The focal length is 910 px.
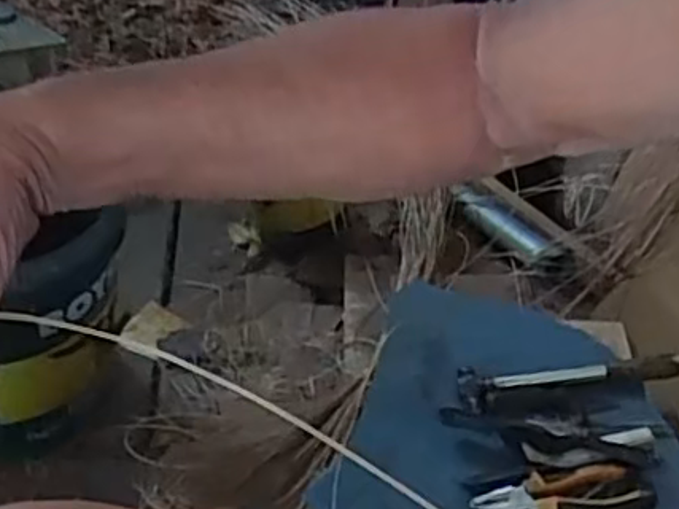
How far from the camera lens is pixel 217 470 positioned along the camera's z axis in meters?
0.997

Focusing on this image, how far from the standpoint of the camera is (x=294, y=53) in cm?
39.0

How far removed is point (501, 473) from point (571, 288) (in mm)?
386

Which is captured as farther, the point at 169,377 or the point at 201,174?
the point at 169,377

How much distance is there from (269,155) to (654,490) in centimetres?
59.7

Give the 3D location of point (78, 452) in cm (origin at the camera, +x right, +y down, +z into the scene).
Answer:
(-30.4, 22.9, 107.8)

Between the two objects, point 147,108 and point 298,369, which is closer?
point 147,108

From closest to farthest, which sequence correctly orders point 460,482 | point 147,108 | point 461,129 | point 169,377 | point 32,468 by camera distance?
point 147,108
point 461,129
point 460,482
point 32,468
point 169,377

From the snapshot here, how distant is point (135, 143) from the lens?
1.209ft

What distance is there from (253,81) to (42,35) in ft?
4.452

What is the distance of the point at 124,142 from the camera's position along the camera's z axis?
36.6cm

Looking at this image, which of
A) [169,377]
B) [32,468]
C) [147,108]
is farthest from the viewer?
[169,377]

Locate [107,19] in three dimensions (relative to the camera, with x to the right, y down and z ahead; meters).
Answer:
(-0.583, -0.590, 2.269)

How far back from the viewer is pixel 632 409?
911mm

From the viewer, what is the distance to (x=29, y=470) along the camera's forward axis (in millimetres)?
1034

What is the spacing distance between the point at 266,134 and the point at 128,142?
57 mm

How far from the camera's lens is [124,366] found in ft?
3.893

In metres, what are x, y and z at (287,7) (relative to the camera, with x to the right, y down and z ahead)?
(-0.117, -0.551, 2.004)

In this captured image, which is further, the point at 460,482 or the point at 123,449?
the point at 123,449

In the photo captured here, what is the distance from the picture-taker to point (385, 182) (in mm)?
416

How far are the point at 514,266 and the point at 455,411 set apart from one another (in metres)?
0.478

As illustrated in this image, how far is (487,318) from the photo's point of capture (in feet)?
3.162

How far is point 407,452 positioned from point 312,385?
0.336 metres
